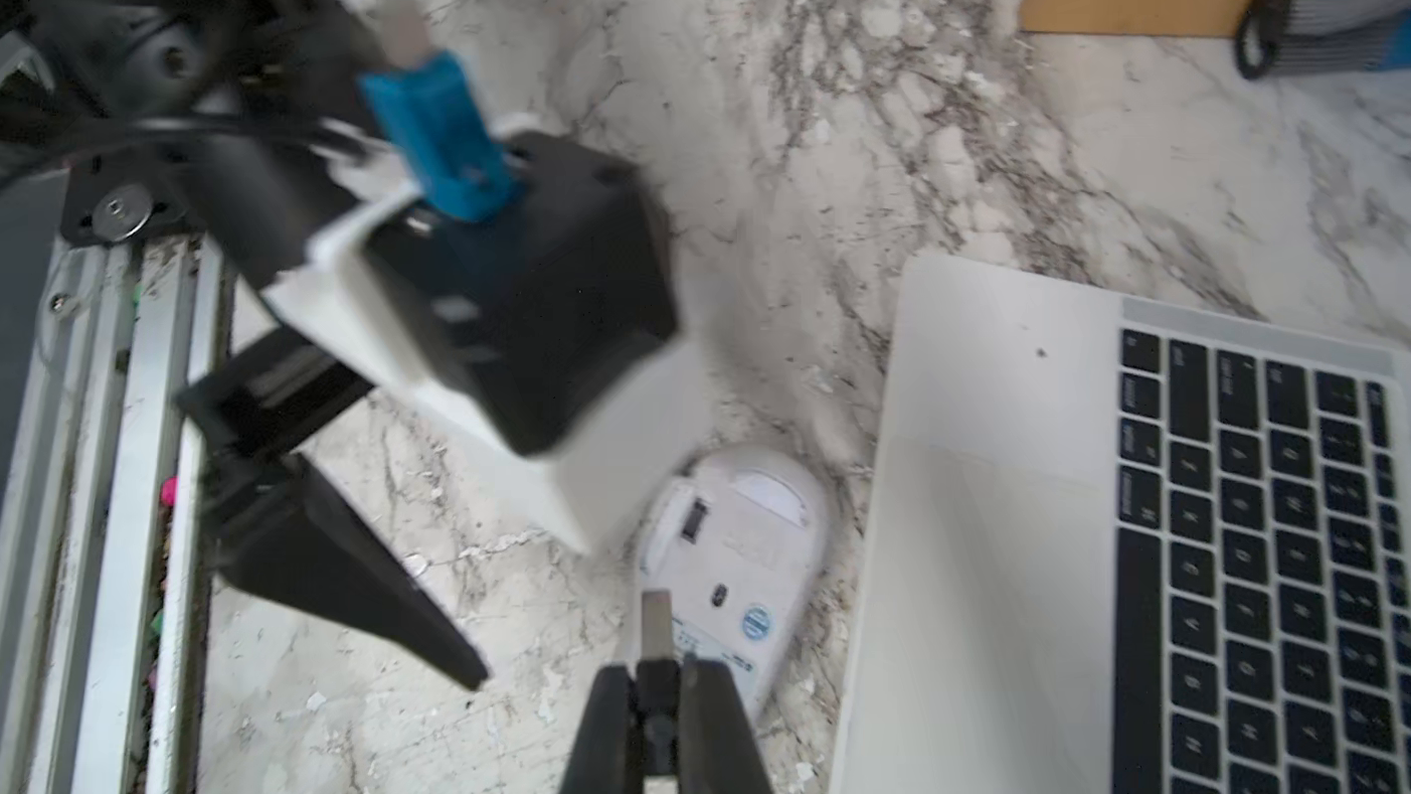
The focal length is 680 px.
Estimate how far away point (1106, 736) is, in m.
0.241
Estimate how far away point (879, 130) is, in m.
0.349
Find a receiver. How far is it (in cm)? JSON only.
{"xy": [657, 623], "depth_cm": 9.9}
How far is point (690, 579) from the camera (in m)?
0.250
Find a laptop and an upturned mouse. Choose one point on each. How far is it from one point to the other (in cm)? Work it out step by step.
Laptop: pixel (979, 507), depth ≈ 27.3 cm
Upturned mouse: pixel (752, 542), depth ≈ 25.2 cm
Gap across the image ≈ 9.5 cm
Depth gap = 27.3 - 25.2 = 2.1 cm
Distance = √(gap across the image² + depth gap²) = √(9.5² + 2.1²) = 9.7 cm
